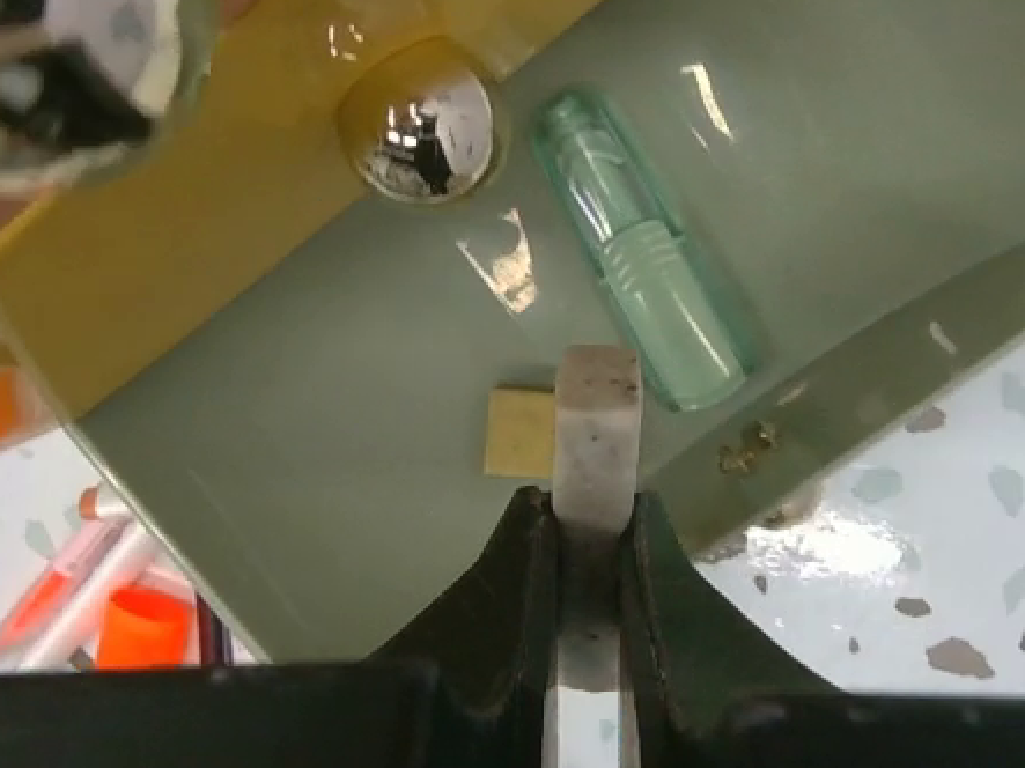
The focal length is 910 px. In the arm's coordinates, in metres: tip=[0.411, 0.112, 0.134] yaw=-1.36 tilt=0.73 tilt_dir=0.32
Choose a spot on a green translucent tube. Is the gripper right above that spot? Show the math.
Green translucent tube: at (686, 345)
Going straight down, the gripper lands at: (590, 509)
Error right in the picture ≈ 0.014 m
Error up in the picture ≈ 0.018 m
Picture right, in the arm's axes = (cos(yaw), sin(yaw)) = (cos(-1.36), sin(-1.36)) = (0.209, -0.978)
Picture up, in the arm's axes = (-sin(yaw), cos(yaw)) = (0.978, 0.209)
Move = error right * picture right + error up * picture up = 0.014 * (0.209, -0.978) + 0.018 * (0.978, 0.209) = (0.021, -0.010) m
Goal = tip + move = (0.411, 0.112) + (0.021, -0.010) = (0.432, 0.102) m
Length of the move = sqrt(0.021^2 + (-0.010)^2) = 0.023 m
Lined up (within 0.02 m)? 0.023 >= 0.02, so no
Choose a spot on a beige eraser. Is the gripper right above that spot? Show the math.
Beige eraser: at (521, 415)
Going straight down, the gripper lands at: (590, 509)
Error right in the picture ≈ -0.026 m
Error up in the picture ≈ 0.002 m
Picture right, in the arm's axes = (cos(yaw), sin(yaw)) = (cos(-1.36), sin(-1.36)) = (0.209, -0.978)
Picture up, in the arm's axes = (-sin(yaw), cos(yaw)) = (0.978, 0.209)
Move = error right * picture right + error up * picture up = -0.026 * (0.209, -0.978) + 0.002 * (0.978, 0.209) = (-0.003, 0.026) m
Goal = tip + move = (0.411, 0.112) + (-0.003, 0.026) = (0.408, 0.138) m
Length of the move = sqrt((-0.003)^2 + 0.026^2) = 0.026 m
Lined up (within 0.02 m)? 0.026 >= 0.02, so no
